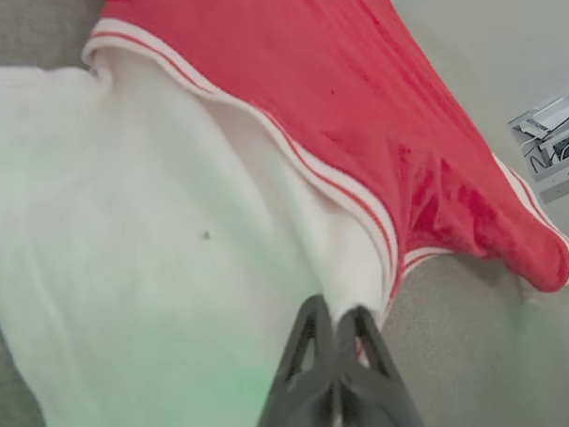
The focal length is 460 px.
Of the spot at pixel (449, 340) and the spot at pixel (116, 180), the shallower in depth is the spot at pixel (116, 180).
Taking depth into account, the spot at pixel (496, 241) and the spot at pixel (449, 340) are 8.3 cm apart.
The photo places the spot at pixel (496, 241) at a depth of 30.1 cm.
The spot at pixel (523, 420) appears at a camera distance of 30.2 cm.
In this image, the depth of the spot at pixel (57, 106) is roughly 15.9 cm.
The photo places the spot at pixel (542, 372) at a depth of 34.0 cm.
